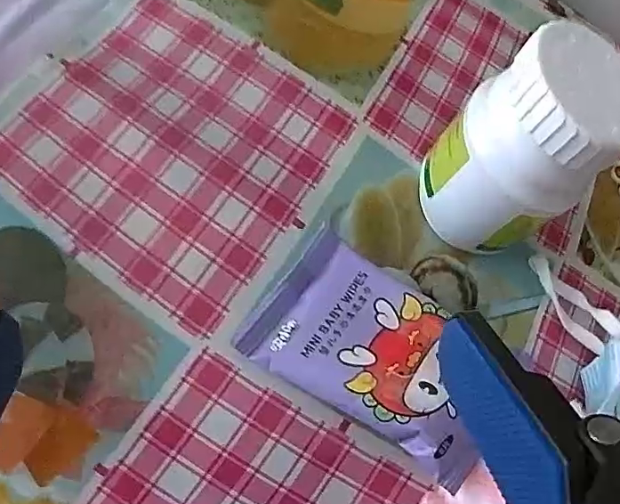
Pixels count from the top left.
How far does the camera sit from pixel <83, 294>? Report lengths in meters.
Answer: 0.193m
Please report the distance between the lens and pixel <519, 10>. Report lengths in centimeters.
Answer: 30.0cm
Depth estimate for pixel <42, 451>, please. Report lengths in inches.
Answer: 6.7in
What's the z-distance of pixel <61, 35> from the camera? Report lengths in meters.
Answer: 0.223m
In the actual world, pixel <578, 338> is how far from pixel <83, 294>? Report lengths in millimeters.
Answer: 220mm
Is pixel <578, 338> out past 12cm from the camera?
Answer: Yes
